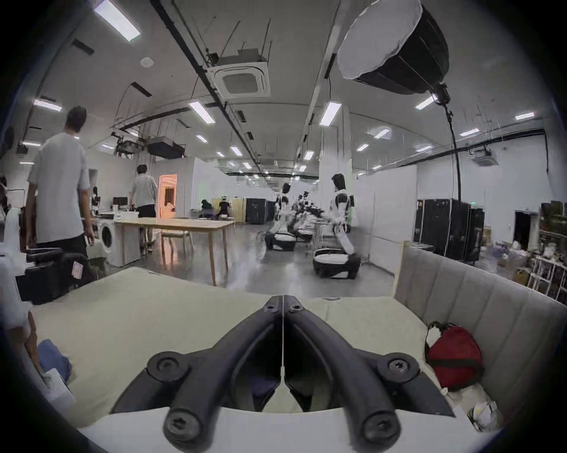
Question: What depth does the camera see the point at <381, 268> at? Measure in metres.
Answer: 2.62 m

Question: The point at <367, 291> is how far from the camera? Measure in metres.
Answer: 1.85 m

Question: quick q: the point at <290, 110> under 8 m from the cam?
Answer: Yes

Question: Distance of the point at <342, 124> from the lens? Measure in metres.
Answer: 5.26 m

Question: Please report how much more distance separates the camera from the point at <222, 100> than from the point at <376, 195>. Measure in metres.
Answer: 0.74 m

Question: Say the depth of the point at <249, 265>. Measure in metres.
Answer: 2.75 m

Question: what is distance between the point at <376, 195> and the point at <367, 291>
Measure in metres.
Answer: 1.82 m

